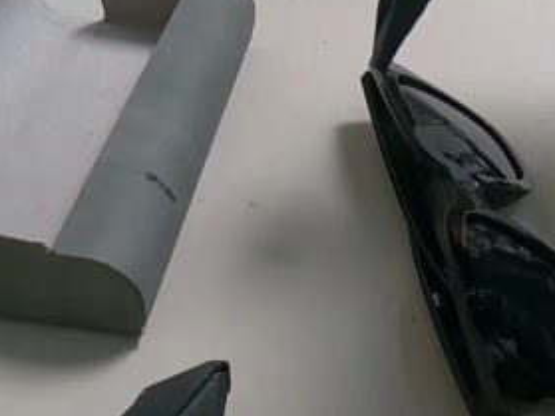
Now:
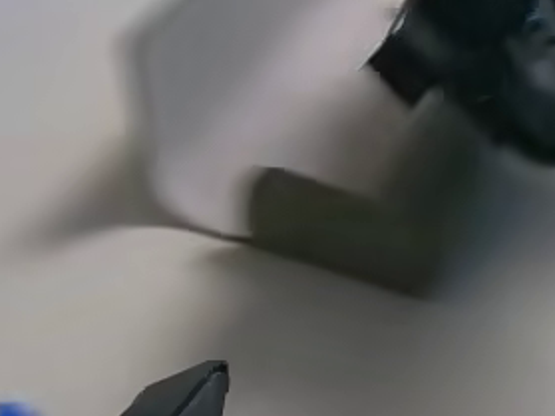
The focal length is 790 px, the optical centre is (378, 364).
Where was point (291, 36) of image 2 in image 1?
out of view
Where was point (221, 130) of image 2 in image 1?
out of view
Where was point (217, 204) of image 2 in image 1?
out of view
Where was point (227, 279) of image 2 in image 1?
out of view
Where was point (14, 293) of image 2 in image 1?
out of view
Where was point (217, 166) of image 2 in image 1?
out of view
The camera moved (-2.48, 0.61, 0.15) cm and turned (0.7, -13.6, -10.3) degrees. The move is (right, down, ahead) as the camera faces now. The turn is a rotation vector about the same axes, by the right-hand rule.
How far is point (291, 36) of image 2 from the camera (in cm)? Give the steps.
In image 1: out of view, so can't triangulate
Depth ~ 28.3 cm
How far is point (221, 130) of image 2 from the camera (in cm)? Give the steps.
In image 1: out of view, so can't triangulate
Depth ~ 25.4 cm
